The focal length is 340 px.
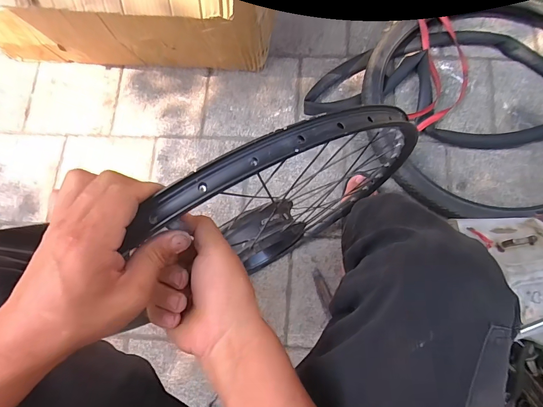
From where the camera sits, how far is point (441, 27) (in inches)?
33.39

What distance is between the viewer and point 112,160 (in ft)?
2.997

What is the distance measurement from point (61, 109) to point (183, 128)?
34.8cm

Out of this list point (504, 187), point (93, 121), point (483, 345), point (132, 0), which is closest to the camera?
point (483, 345)

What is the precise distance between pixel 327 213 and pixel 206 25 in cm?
49.0

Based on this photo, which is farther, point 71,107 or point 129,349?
point 71,107

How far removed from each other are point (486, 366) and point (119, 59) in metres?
1.074

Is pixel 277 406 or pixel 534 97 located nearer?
pixel 277 406

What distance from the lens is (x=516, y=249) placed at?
0.512m

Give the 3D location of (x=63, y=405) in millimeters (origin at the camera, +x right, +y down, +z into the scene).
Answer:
(-199, 193, 340)

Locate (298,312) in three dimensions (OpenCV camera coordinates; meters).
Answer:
(0.064, 0.252, 0.787)

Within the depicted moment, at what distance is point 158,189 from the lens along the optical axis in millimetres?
283

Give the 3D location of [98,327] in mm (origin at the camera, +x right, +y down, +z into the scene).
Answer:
(-125, 91, 257)

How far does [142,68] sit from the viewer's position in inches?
38.15

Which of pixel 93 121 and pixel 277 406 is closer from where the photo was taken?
pixel 277 406

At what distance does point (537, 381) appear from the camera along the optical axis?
0.651m

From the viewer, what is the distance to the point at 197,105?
0.928 metres

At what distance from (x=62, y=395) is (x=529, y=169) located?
3.128 feet

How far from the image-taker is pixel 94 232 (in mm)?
244

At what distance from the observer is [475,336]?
27.5 centimetres

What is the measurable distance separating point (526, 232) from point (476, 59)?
54.4cm

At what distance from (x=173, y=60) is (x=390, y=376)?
0.884 meters

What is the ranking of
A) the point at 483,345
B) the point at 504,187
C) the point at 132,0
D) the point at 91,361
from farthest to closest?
1. the point at 504,187
2. the point at 132,0
3. the point at 91,361
4. the point at 483,345
